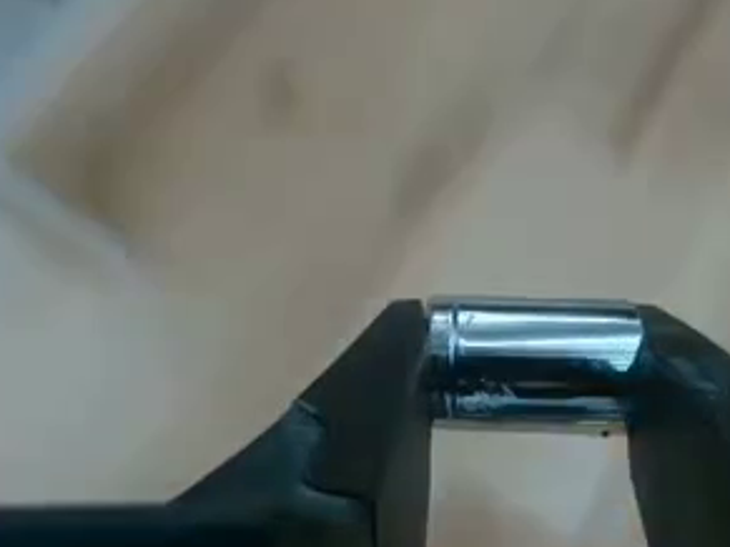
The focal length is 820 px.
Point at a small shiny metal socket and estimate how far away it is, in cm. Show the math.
Position in the image: (533, 360)
Edge pixels: (531, 428), (536, 301)
Span in pixels = √((536 − 531)² + (428 − 301)²) = 127 px
Actual span ≈ 1.6 cm
Depth = focal length × actual span ÷ span in pixels = 820 × 1.6 ÷ 127 = 10.3 cm
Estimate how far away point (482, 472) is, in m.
0.262
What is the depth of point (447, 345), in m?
0.098
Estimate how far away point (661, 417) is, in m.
0.081
